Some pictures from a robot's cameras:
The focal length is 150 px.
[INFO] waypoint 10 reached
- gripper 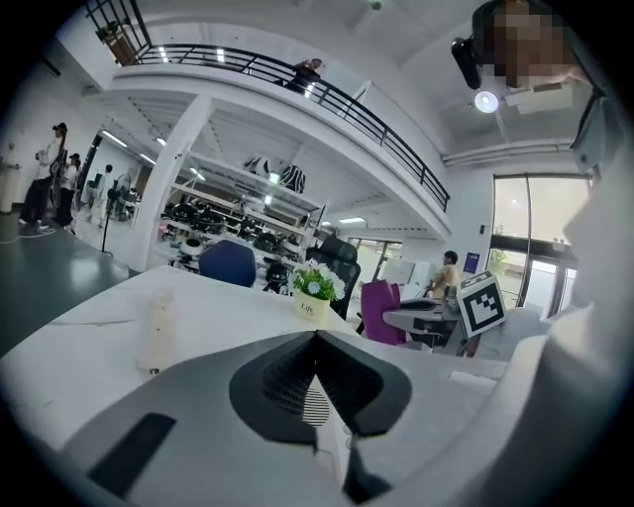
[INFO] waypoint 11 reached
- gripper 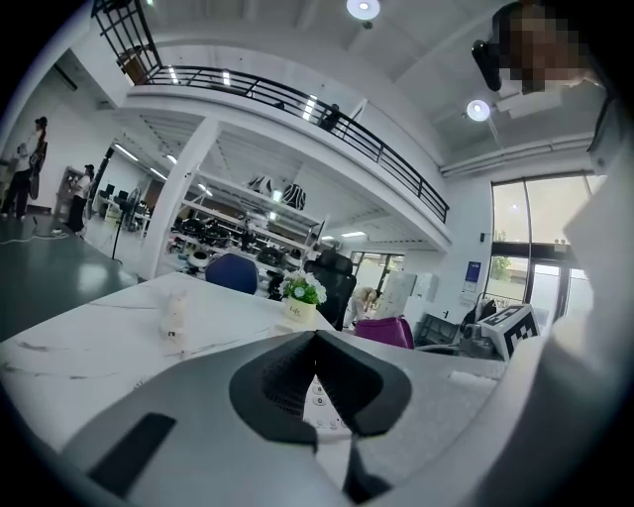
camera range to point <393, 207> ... 2.34 metres
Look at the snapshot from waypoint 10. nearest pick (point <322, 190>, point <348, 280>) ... point <348, 280>
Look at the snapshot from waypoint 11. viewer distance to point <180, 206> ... 1.57 metres
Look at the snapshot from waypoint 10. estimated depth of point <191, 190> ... 1.39 metres
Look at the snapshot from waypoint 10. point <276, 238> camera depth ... 2.09 metres
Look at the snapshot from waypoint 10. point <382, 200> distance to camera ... 2.91 metres
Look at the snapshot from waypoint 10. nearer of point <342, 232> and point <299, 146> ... point <299, 146>
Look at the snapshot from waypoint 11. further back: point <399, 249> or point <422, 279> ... point <399, 249>
